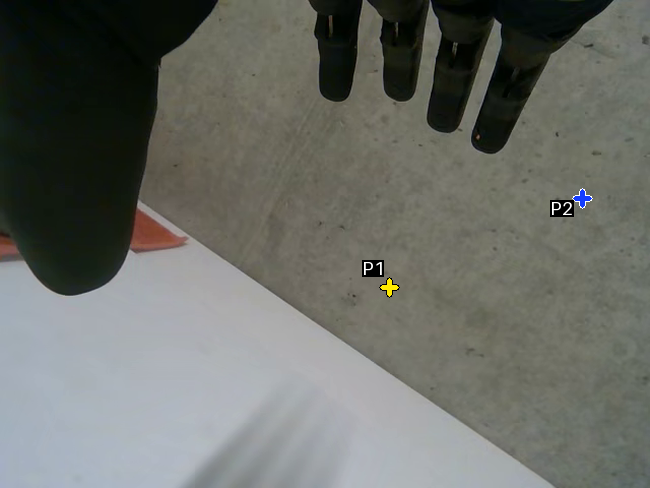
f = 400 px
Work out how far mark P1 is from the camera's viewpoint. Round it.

66 cm

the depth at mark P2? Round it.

56 cm

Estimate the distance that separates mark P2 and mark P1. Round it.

31 cm

